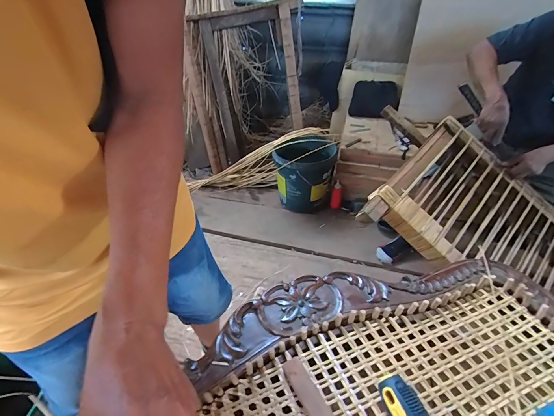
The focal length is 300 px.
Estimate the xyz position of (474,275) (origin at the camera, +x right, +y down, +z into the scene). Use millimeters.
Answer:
(240, 82, 379)

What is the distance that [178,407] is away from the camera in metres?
0.205

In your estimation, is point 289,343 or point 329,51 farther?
point 329,51

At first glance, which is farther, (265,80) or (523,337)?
(265,80)

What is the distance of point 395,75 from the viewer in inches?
60.04

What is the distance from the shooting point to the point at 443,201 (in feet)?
4.128

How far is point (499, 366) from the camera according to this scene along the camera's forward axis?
0.966 feet

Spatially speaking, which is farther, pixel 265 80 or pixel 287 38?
pixel 265 80

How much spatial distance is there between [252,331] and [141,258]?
0.492 ft

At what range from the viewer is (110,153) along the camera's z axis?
28.3cm

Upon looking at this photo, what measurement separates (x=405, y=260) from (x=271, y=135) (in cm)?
121.5

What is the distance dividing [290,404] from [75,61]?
33.5 cm

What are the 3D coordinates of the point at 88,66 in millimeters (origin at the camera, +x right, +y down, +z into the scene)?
(-153, -114, 238)

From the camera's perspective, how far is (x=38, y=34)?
188 mm

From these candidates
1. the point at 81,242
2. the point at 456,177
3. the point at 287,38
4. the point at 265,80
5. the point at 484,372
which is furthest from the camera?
the point at 265,80

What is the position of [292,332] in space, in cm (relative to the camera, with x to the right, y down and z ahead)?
(1.6, 13.3, 32.0)

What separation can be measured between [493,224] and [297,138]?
0.884m

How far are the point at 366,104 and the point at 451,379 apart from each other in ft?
5.003

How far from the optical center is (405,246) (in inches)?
53.44

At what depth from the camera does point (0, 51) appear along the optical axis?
17.7cm

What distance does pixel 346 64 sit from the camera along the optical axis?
1.676 metres

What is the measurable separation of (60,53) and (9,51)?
3.3 centimetres

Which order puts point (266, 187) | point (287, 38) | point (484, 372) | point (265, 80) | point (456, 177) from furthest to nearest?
1. point (265, 80)
2. point (266, 187)
3. point (287, 38)
4. point (456, 177)
5. point (484, 372)
